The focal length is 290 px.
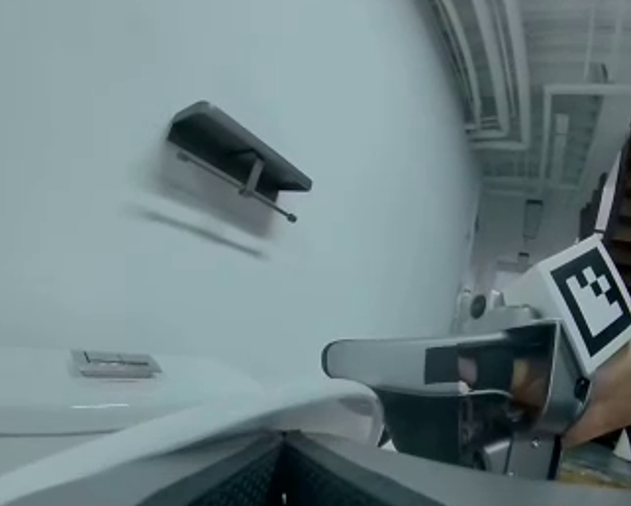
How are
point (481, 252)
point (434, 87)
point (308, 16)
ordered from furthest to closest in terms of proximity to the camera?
point (481, 252) → point (434, 87) → point (308, 16)

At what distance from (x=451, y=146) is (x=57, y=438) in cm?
228.1

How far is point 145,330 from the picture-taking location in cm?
43.6

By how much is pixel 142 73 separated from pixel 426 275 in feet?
5.304

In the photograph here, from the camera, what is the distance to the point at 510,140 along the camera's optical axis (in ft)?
7.607

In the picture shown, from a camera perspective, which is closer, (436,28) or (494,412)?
(494,412)

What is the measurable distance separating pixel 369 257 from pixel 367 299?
0.154m

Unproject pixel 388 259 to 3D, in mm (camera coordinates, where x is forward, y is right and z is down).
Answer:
(1205, 301, 26)

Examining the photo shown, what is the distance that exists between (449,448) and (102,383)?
11.32 inches

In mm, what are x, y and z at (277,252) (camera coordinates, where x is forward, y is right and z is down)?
(684, -89, -3)

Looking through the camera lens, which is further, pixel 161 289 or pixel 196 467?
pixel 161 289

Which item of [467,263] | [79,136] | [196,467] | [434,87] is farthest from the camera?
[467,263]

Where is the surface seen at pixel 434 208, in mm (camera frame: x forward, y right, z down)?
(1670, 681, -259)

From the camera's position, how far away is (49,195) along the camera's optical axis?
310mm

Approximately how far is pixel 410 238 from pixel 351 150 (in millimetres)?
638

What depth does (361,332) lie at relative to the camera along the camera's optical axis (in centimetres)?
107.9

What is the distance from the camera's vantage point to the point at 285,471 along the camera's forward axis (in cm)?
8.9

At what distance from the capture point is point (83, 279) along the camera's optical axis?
35.3 centimetres

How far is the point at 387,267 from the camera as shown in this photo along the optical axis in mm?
1196

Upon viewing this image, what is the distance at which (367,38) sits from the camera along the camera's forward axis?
0.954m

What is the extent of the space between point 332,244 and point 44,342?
0.720 metres

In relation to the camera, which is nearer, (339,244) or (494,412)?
(494,412)

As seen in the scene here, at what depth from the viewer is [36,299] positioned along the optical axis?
0.977 feet
